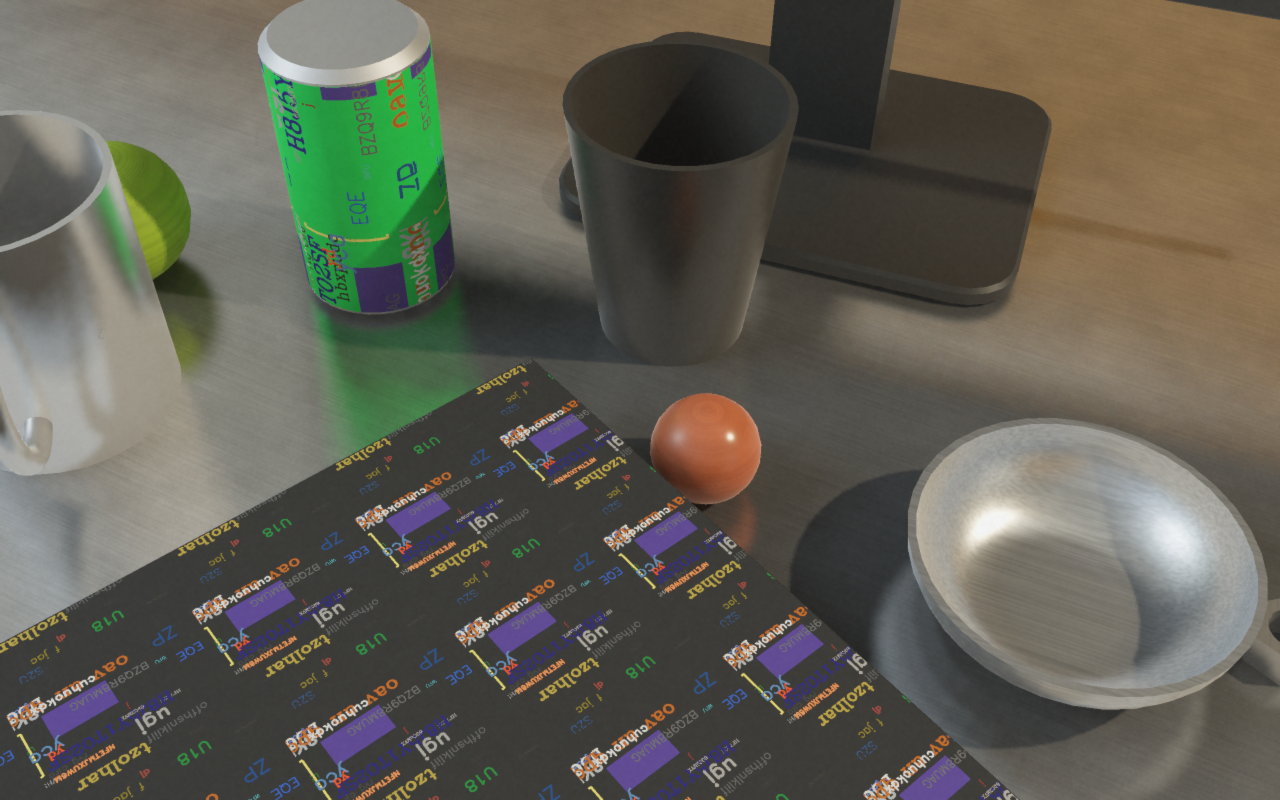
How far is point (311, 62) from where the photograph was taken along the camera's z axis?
493 mm

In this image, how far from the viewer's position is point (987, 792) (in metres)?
0.375

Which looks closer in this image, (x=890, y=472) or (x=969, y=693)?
(x=969, y=693)

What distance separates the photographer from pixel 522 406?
48.0 cm

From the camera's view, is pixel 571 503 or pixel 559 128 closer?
pixel 571 503

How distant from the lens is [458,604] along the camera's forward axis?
41.8cm

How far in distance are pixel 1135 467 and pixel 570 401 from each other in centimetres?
20.9

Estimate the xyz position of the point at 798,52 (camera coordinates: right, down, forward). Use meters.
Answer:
(0.075, -0.166, 0.628)

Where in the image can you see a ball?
(706,448)

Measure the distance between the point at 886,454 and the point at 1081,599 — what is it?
0.308ft

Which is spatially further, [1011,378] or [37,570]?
[1011,378]

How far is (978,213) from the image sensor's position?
617 mm

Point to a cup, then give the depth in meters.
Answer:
[677,218], 0.488 meters

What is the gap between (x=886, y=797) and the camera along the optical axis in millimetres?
374

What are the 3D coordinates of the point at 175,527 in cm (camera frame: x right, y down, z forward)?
(-17.3, 4.8, 49.2)

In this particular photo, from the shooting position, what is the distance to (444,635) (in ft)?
1.345

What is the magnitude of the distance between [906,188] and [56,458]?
0.392 metres

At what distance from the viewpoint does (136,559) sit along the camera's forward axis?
1.581 feet

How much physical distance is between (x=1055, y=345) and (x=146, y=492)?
0.378m
